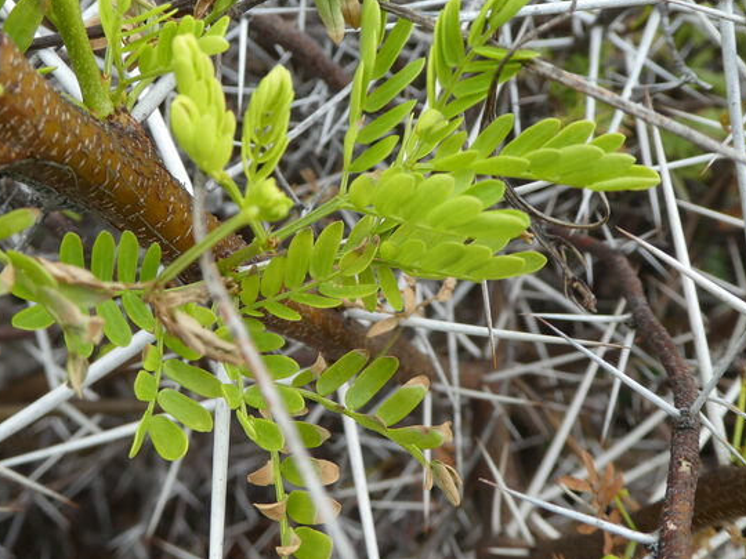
The camera is separated from the green foliage located at (201, 108) by 16.0 cm.
Physically, the green foliage located at (201, 108) is about 1.8 cm in length.
From where the picture was taken, the brown branch located at (710, 500) is about 23.8 cm away.
